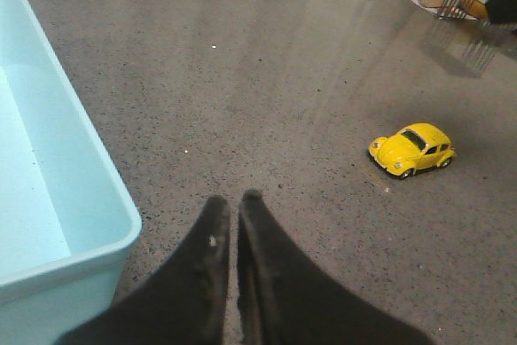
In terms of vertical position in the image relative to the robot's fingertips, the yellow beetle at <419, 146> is further up.
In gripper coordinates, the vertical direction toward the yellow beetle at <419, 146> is down.
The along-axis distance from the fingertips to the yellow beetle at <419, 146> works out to 0.312m.
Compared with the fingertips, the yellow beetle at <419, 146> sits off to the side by 0.194m to the right.
